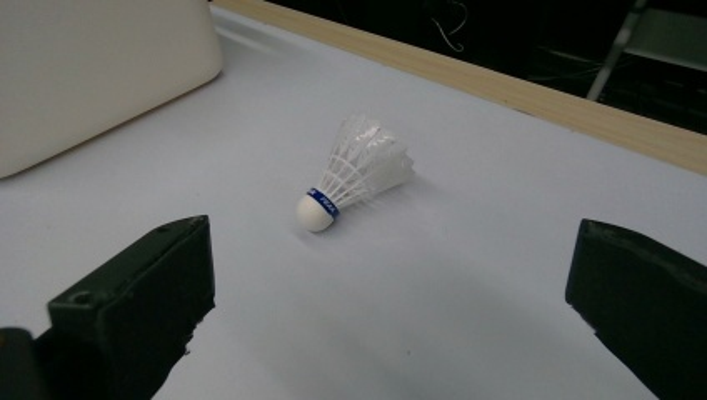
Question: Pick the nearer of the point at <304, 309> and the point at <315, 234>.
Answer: point at <304, 309>

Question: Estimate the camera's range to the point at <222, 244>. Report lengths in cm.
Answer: 24.1

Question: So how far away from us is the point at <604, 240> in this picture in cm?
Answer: 7.5

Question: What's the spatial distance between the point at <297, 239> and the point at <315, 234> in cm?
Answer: 1.3

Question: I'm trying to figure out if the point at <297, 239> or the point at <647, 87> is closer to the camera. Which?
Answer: point at <297, 239>

